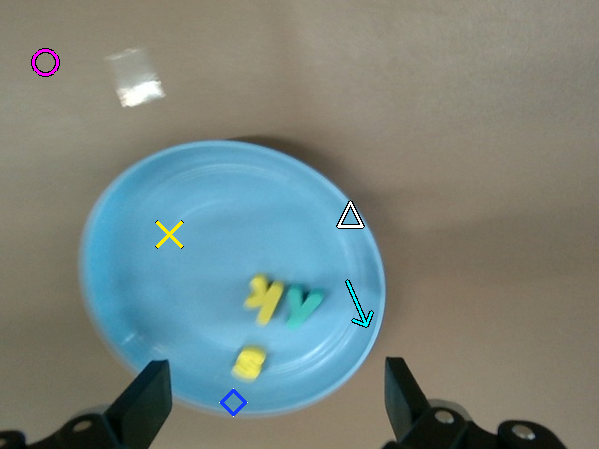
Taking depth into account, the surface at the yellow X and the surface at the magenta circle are 5 inches apart.
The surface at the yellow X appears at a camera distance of 9 inches.
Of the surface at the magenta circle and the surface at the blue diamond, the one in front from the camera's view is the surface at the magenta circle.
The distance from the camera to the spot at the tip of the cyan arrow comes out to 9 inches.
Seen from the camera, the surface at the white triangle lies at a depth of 8 inches.
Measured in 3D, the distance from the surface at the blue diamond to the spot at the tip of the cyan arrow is 5 inches.
